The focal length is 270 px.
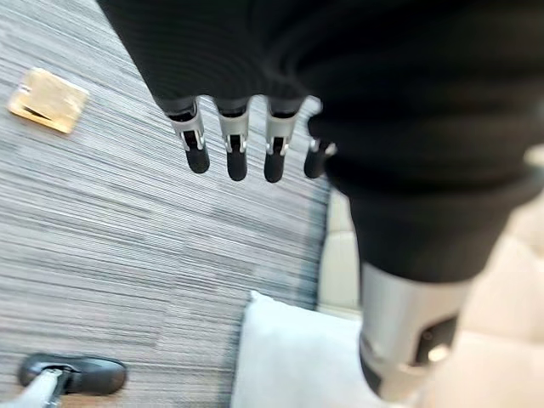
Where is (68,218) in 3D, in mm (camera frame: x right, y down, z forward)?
(-406, -3, 518)

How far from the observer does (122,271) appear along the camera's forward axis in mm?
557

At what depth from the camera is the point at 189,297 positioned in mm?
619

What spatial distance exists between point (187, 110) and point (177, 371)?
0.63 metres

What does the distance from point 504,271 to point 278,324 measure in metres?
0.46

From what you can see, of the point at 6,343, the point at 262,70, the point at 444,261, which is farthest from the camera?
the point at 6,343

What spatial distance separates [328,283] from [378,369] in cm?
69.7

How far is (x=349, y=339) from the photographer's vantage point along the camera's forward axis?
0.44 metres

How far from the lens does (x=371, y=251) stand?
0.06 metres

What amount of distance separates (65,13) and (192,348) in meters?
0.77

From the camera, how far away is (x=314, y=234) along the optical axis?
0.81 m

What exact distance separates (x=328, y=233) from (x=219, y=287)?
35.7 centimetres

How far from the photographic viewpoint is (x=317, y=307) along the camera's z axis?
0.79 metres

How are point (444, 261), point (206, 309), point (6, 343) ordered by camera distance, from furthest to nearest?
point (206, 309) → point (6, 343) → point (444, 261)

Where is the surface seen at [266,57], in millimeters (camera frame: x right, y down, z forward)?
(-3, -41, 67)

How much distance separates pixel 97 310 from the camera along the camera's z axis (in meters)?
0.53

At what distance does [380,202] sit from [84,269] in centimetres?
62.3

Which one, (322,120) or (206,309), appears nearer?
(322,120)

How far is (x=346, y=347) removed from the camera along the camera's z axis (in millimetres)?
437

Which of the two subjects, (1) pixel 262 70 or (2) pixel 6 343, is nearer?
(1) pixel 262 70

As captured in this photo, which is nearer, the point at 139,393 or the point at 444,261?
the point at 444,261

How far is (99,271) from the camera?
536 millimetres

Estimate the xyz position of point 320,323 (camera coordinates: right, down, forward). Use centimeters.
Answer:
(7.8, 19.2, 49.4)
